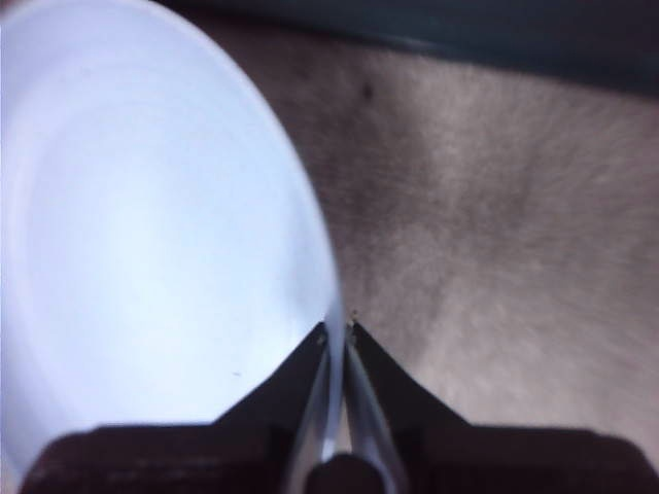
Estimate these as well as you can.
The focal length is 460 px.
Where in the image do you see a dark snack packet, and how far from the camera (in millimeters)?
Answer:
not in frame
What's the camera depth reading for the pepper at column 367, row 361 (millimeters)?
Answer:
not in the image
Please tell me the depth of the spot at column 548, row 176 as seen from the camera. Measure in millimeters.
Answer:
143 mm
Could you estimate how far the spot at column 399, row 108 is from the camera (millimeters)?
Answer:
152 mm
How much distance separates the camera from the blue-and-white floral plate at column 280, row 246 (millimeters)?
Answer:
blue-and-white floral plate not visible
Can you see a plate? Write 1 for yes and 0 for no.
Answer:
1
